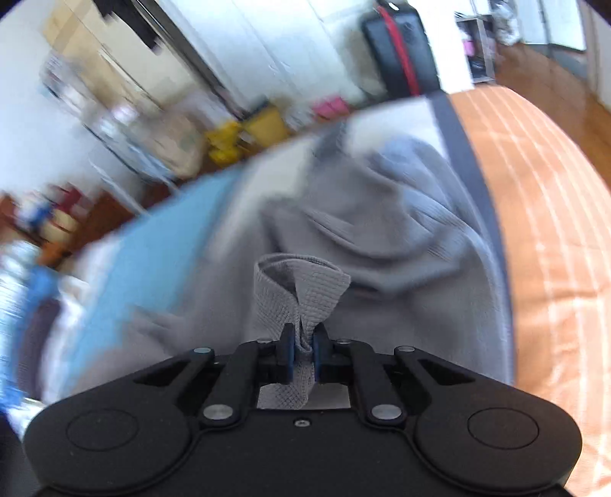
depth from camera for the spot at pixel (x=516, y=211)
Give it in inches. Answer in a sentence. The spot at pixel (x=516, y=211) lies at roughly 6.8 inches from the camera.
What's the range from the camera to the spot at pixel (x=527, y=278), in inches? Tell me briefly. The depth of the spot at pixel (x=527, y=278) is 5.7 inches.
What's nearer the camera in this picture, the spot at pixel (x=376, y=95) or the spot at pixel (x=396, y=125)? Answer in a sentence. Checking the spot at pixel (x=376, y=95) against the spot at pixel (x=396, y=125), the one with less depth is the spot at pixel (x=396, y=125).
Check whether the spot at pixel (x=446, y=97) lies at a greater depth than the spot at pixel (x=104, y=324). no
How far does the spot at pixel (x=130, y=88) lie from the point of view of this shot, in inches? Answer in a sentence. Measured from the camera, the spot at pixel (x=130, y=88) is 57.6 inches away.
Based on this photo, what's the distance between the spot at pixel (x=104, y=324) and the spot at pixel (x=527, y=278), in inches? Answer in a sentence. The spot at pixel (x=104, y=324) and the spot at pixel (x=527, y=278) are 24.8 inches apart.
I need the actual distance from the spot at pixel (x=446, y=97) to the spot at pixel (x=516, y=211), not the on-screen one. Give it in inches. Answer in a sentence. The spot at pixel (x=516, y=211) lies at a distance from the spot at pixel (x=446, y=97) of about 8.8 inches.
